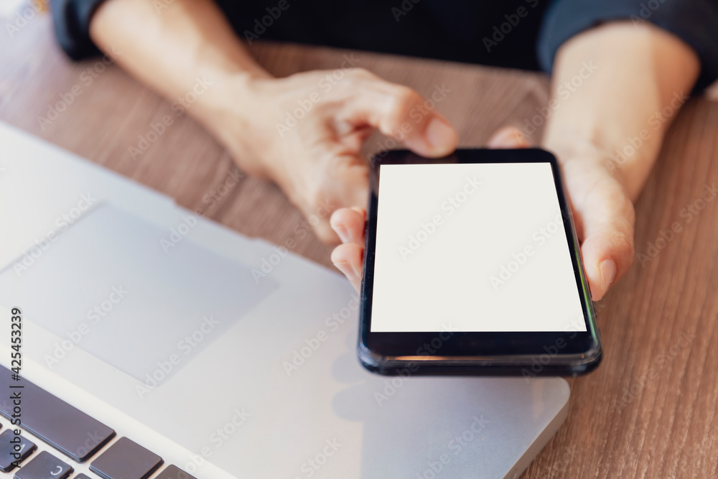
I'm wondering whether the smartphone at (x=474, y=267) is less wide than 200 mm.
Yes.

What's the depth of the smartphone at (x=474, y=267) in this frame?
0.266 m.

